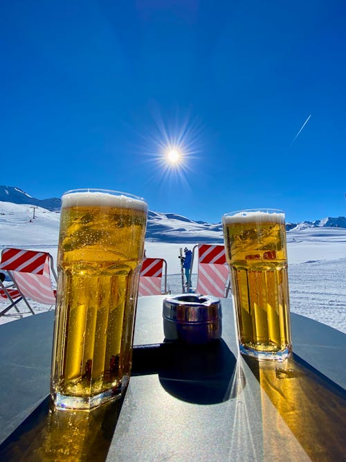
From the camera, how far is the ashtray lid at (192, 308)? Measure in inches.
About 16.3 inches
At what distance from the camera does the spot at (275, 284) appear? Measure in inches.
About 17.4 inches
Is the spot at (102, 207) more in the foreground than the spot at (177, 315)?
Yes
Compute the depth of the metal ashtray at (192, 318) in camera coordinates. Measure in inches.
About 16.7 inches
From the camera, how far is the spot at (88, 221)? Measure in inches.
About 13.6 inches
